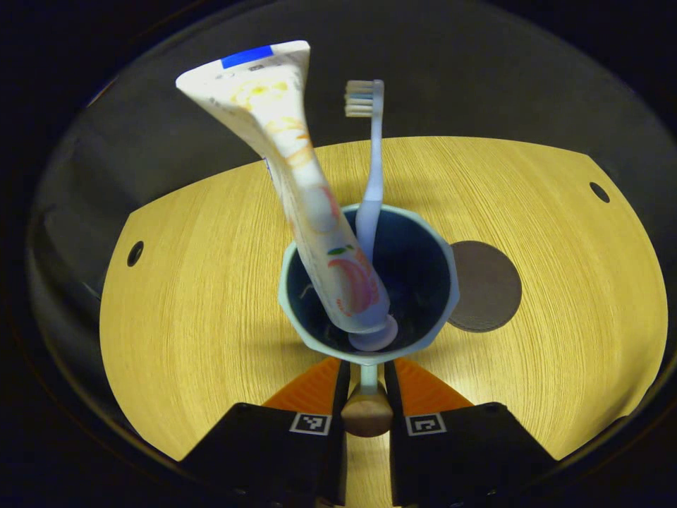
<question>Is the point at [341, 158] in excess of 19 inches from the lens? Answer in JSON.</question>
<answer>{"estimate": false}</answer>
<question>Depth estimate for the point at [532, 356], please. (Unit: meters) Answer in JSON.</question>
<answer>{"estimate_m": 0.125}</answer>
